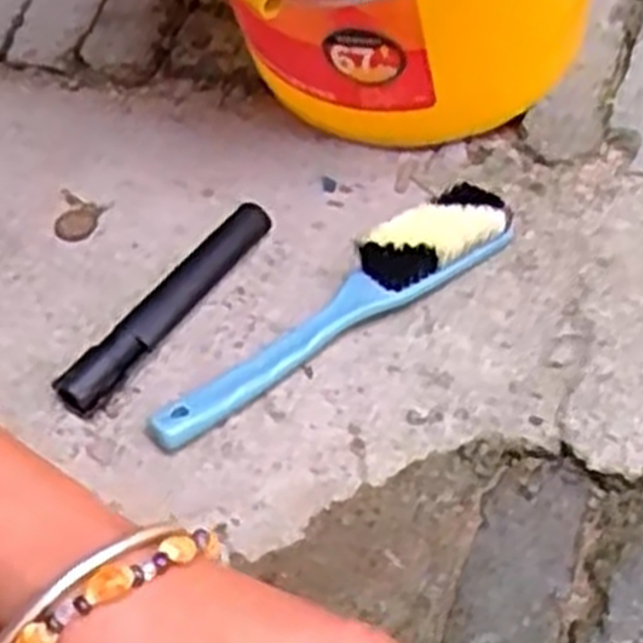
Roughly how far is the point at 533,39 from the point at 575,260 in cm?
15.7

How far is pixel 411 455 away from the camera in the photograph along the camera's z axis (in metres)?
0.55

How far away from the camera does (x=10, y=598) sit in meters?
0.24

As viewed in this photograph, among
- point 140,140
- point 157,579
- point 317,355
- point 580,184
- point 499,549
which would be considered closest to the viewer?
point 157,579

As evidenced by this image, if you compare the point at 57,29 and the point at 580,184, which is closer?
the point at 580,184

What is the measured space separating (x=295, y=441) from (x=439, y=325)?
0.10m

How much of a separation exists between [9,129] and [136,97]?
85 mm

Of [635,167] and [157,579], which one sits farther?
[635,167]

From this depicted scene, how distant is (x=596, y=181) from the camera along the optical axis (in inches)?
25.65

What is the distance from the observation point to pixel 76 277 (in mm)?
646

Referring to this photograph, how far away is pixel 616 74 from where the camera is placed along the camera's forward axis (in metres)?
0.69

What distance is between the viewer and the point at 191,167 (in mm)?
708

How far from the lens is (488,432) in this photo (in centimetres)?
55.1

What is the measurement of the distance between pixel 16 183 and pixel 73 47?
12.4 cm

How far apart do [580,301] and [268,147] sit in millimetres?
231

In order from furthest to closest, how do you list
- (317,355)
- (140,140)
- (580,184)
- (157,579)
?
1. (140,140)
2. (580,184)
3. (317,355)
4. (157,579)

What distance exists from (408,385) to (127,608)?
0.35 m

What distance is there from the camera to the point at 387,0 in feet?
1.89

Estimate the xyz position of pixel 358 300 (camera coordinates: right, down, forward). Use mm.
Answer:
(20, -12, 598)

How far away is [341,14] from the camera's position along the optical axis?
23.50 inches

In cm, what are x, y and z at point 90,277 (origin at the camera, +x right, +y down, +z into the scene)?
(-13.2, -2.5, 64.6)

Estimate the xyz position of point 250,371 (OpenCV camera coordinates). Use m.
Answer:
(-0.037, 0.026, 0.578)

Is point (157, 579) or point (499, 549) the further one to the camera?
point (499, 549)
